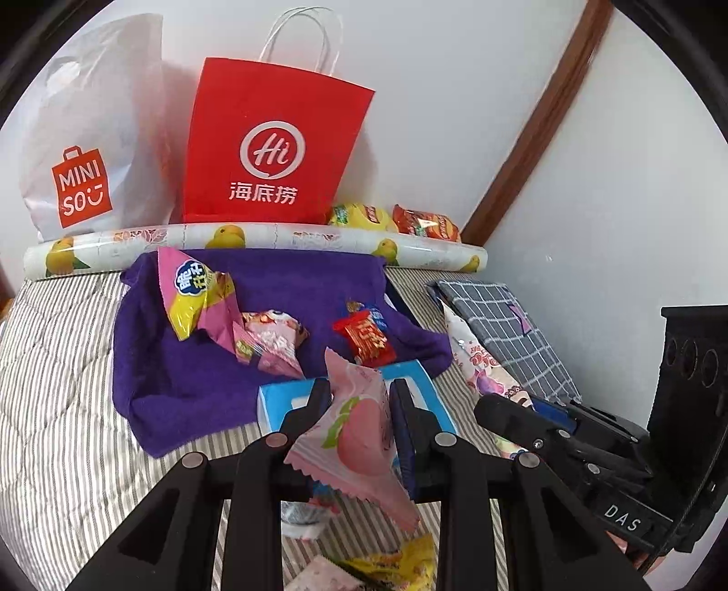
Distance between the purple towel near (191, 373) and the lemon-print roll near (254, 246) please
Approximately 0.183 m
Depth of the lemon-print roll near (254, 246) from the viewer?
Approximately 0.336 m
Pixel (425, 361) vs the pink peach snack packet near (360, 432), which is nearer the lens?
The pink peach snack packet near (360, 432)
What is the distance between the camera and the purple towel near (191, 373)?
Approximately 0.227 m
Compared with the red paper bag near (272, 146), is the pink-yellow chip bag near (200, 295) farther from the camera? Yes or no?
No
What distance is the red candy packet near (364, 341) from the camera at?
Approximately 0.307 m
